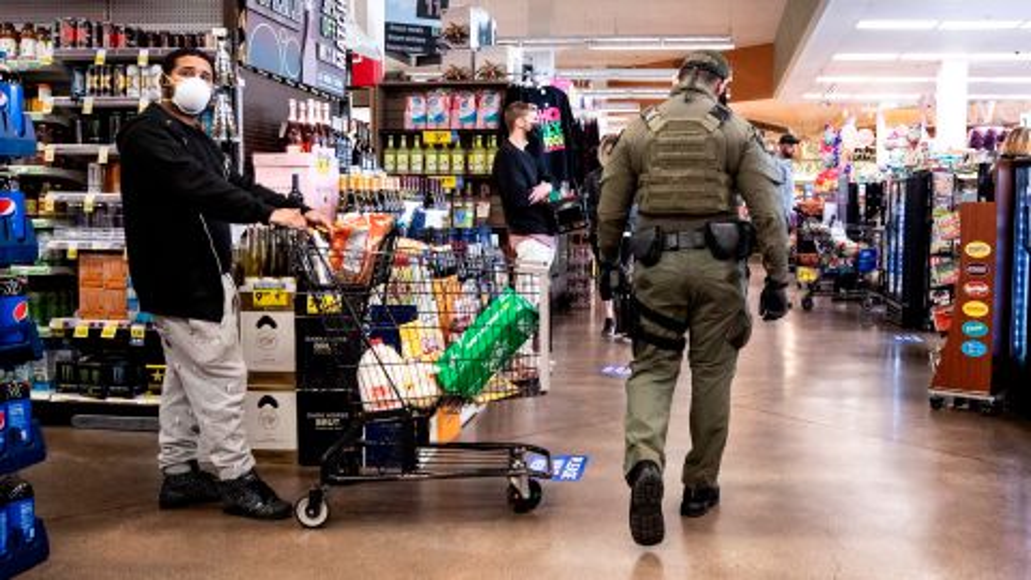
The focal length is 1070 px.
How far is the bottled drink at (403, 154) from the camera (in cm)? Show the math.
Edge pixels: (402, 135), (402, 174)
Real span ≈ 32.9 cm
Span in the image = 174 − 135 = 39 px
Depth = focal length × real span ÷ span in the image = 1070 × 32.9 ÷ 39 = 902.6 cm
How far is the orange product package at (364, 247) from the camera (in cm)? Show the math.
Edge pixels: (361, 213), (361, 284)
Real span ≈ 25.5 cm
Span in the image = 284 − 213 = 71 px
Depth = focal length × real span ÷ span in the image = 1070 × 25.5 ÷ 71 = 384.3 cm
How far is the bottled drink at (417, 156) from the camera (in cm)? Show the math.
Edge pixels: (416, 134), (416, 174)
Real span ≈ 33.3 cm
Span in the image = 174 − 134 = 40 px
Depth = focal length × real span ÷ span in the image = 1070 × 33.3 ÷ 40 = 890.8 cm
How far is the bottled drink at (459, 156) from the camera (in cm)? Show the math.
Edge pixels: (457, 141), (458, 174)
Real span ≈ 28.2 cm
Span in the image = √((458 − 457)² + (174 − 141)²) = 33 px
Depth = focal length × real span ÷ span in the image = 1070 × 28.2 ÷ 33 = 914.4 cm
